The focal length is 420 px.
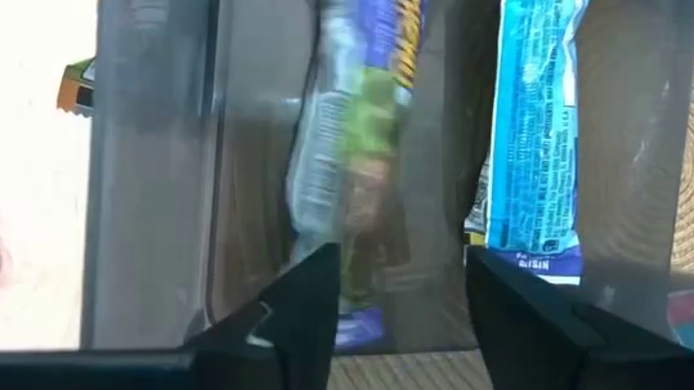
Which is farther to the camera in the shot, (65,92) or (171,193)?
(171,193)

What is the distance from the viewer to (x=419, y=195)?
0.502ft

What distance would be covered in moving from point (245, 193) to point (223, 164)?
0.01 m

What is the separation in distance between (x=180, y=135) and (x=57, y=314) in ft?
0.23

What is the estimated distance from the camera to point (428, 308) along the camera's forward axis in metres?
0.16

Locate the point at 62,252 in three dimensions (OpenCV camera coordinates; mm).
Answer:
(-89, 18, 134)

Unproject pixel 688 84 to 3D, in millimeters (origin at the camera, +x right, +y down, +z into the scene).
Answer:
(154, -50, 179)

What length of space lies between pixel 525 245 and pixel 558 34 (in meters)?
0.07

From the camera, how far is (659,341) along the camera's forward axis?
59 mm

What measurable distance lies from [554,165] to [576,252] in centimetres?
3.3

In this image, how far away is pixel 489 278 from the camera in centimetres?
8.5

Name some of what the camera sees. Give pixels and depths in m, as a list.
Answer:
- purple-green granola bar (356, 121): 0.123 m
- blue granola bar (536, 107): 0.128 m

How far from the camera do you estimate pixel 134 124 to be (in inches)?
4.90

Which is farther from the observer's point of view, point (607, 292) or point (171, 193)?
point (607, 292)

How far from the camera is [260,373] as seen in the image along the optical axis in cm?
5.0

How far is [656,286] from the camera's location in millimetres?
172

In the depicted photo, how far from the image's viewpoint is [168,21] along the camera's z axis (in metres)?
0.11
